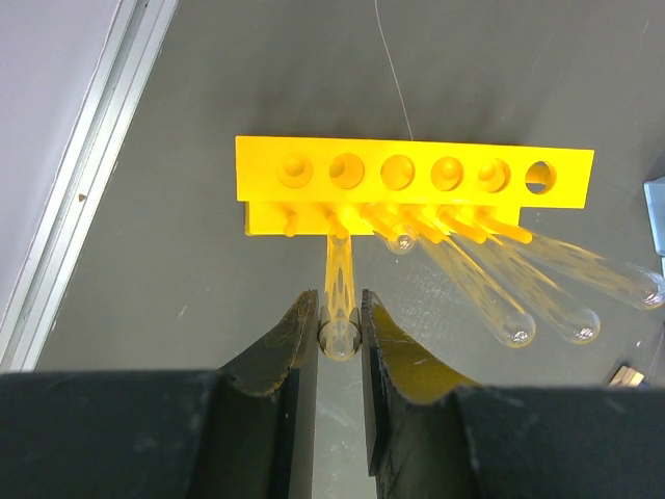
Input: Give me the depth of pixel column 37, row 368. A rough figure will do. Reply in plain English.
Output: The camera is 0.35 m from pixel column 37, row 368.
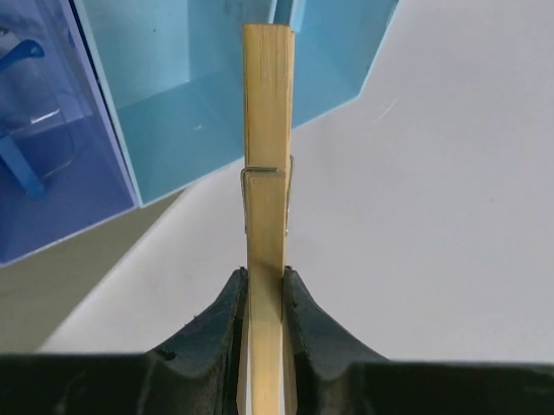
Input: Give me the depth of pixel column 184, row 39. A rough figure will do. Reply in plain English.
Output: The camera is 0.24 m from pixel column 184, row 39.
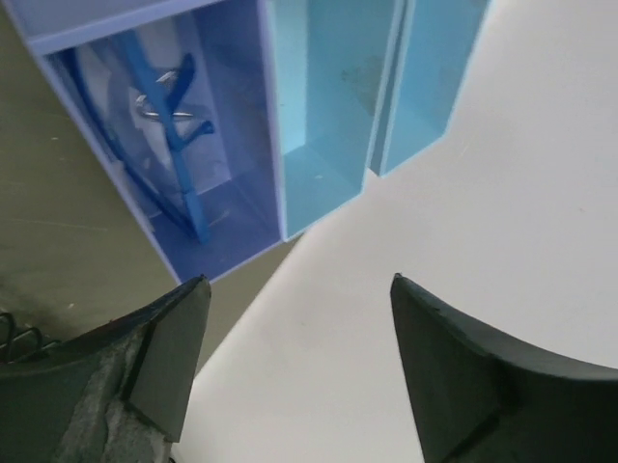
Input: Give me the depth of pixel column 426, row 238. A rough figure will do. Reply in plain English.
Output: The camera is 0.40 m from pixel column 426, row 238.
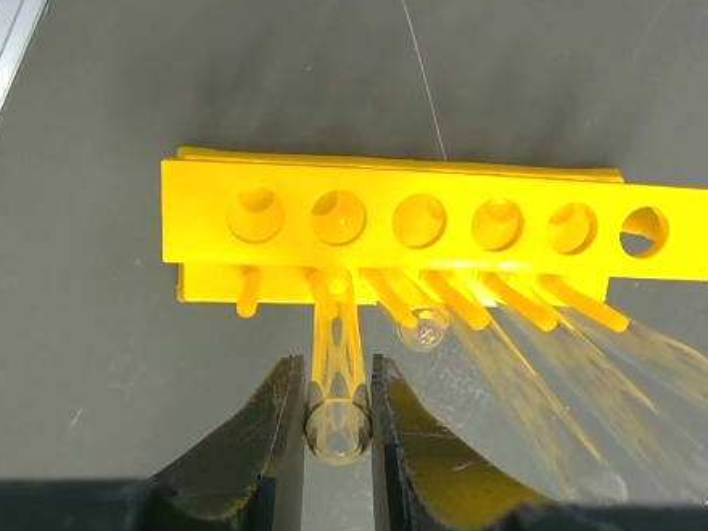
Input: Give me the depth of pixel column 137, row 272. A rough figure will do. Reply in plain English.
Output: The camera is 0.33 m from pixel column 137, row 272.
